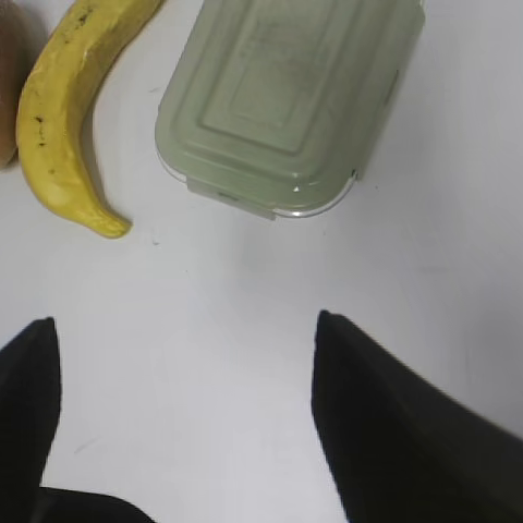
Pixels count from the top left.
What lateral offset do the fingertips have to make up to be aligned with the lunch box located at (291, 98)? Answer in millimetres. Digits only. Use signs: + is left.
-53
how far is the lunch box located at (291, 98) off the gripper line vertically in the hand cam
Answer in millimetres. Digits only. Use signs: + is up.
30
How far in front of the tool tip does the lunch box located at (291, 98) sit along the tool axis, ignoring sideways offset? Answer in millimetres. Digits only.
157
